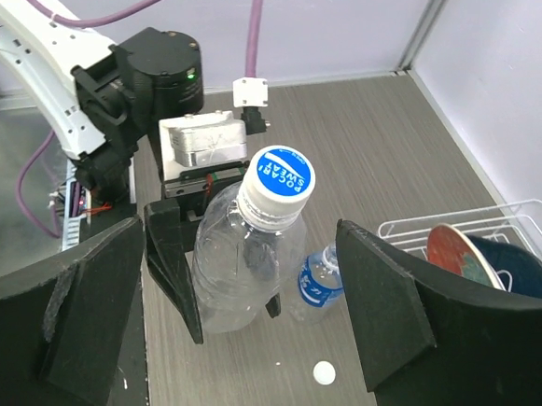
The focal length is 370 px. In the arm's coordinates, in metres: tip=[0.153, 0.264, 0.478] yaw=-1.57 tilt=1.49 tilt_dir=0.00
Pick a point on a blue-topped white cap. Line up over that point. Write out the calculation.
Blue-topped white cap: at (279, 179)
Spot straight below the gripper: (230, 283)
Offset right in the image ≈ 0.016 m
Offset up in the image ≈ 0.016 m
Image right, in the arm's axes = (cos(yaw), sin(yaw)) = (cos(-1.57), sin(-1.57)) = (0.001, -1.000)
Image up, in the arm's axes = (-sin(yaw), cos(yaw)) = (1.000, 0.001)
Move = offset right × image right + offset up × image up = 0.016 × (0.001, -1.000) + 0.016 × (1.000, 0.001) = (0.016, -0.016) m
Goal = tip + move = (0.153, 0.264) + (0.016, -0.016) = (0.169, 0.248) m
Distance to move = √(0.016² + (-0.016)²) = 0.023 m
Lined up before the move (within 0.02 m)? 0.023 ≥ 0.02, so no
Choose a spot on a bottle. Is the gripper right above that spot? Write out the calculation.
Bottle: at (250, 238)
Spot straight below the gripper: (230, 283)
Offset right in the image ≈ 0.008 m
Offset up in the image ≈ 0.009 m
Image right, in the arm's axes = (cos(yaw), sin(yaw)) = (cos(-1.57), sin(-1.57)) = (0.001, -1.000)
Image up, in the arm's axes = (-sin(yaw), cos(yaw)) = (1.000, 0.001)
Move = offset right × image right + offset up × image up = 0.008 × (0.001, -1.000) + 0.009 × (1.000, 0.001) = (0.009, -0.008) m
Goal = tip + move = (0.153, 0.264) + (0.009, -0.008) = (0.162, 0.256) m
Distance to move = √(0.009² + (-0.008)²) = 0.012 m
Lined up (within 0.02 m)? 0.012 < 0.02, so yes
